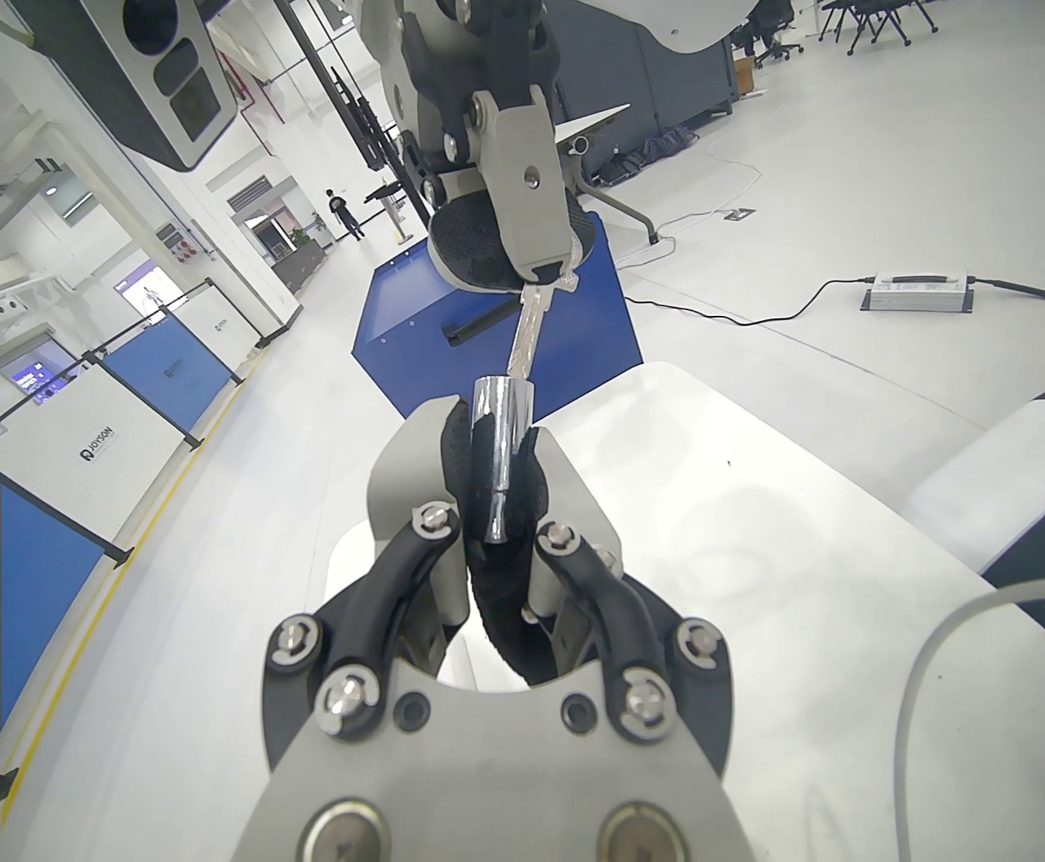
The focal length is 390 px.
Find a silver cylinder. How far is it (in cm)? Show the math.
Location: (502, 402)
Endpoints: (496, 543), (504, 376)
Apparent size = sqrt((504 - 496)^2 + (543 - 376)^2) = 167 px
Physical size ≈ 4.9 cm
Depth = focal length * physical size / apparent size = 390 * 4.9 / 167 = 11.4 cm
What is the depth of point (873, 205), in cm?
167.7
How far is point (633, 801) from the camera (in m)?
0.049
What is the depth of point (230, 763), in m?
1.107
